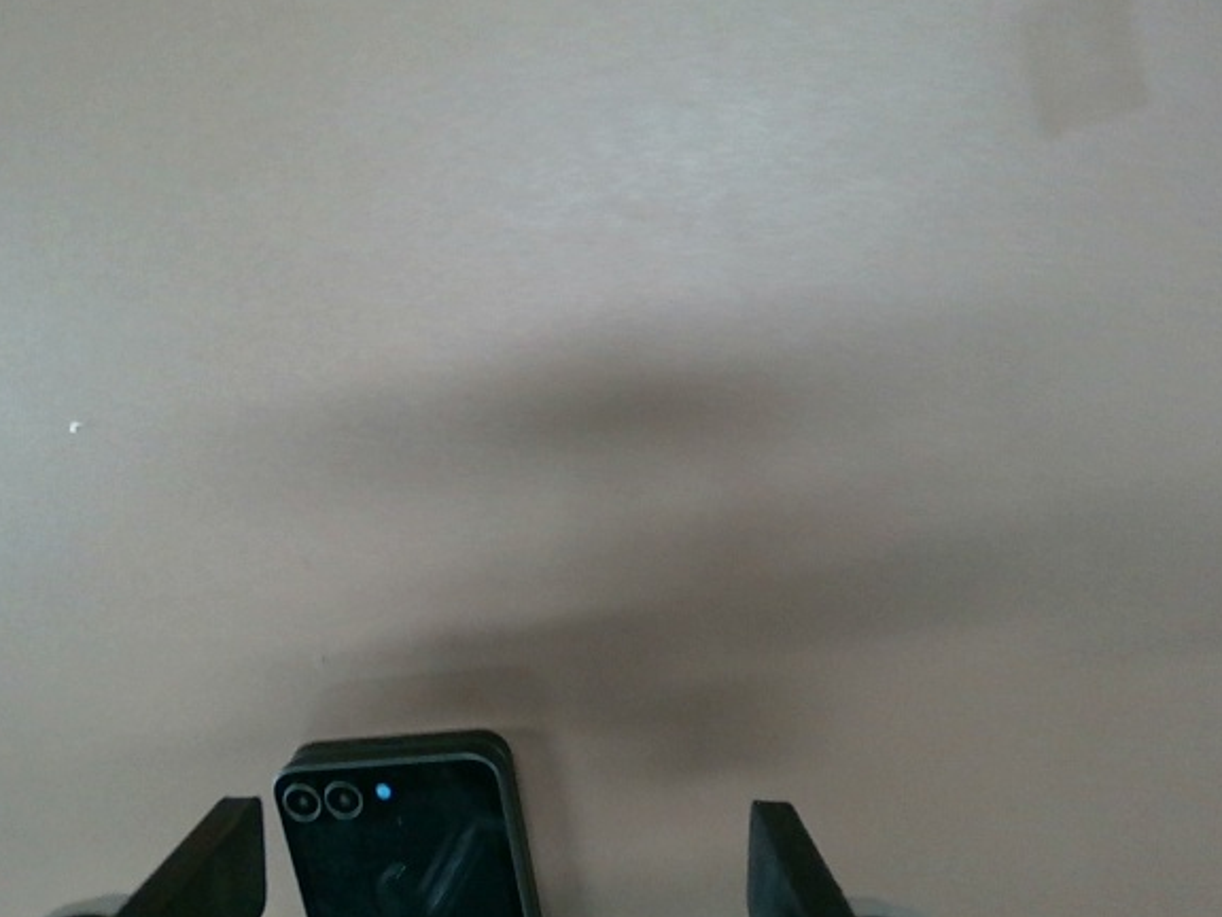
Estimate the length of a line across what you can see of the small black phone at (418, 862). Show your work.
Real size ≈ 7.4 cm
Endpoints: (300, 884), (527, 843)
Size in the image = √((527 - 300)² + (884 - 843)²) = 231 px
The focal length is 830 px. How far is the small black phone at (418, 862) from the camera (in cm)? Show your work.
Depth = focal length × real size / size in the image = 830 × 7.4 / 231 = 26.6 cm
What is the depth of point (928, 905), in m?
0.247
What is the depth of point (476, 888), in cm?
24.9
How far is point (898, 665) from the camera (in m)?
0.230
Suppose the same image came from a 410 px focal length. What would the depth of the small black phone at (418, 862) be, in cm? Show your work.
Depth = focal length × real size / size in the image = 410 × 7.4 / 231 = 13.1 cm
